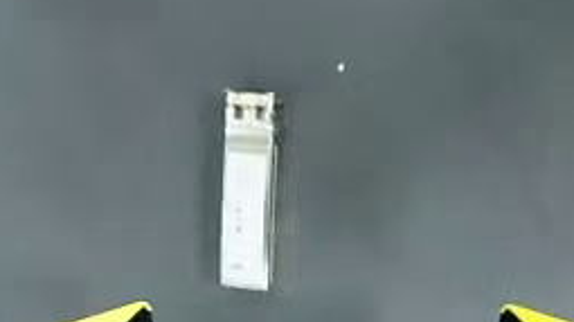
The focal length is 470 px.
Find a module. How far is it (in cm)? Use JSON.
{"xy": [246, 190], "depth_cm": 12.9}
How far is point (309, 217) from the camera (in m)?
0.131
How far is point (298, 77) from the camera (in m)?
0.132
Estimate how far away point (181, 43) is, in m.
0.135
